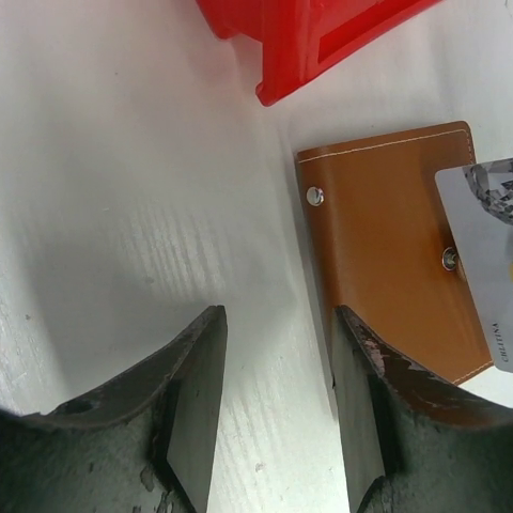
(1) In a top-bottom mirrored copy of this photo, which side shows the wallet at x=382, y=237, right or left?
Solution: Right
(2) If a hook dragged the wallet at x=382, y=237 horizontally until it reached the nearer side edge of the picture, would it move right or left?
Solution: Right
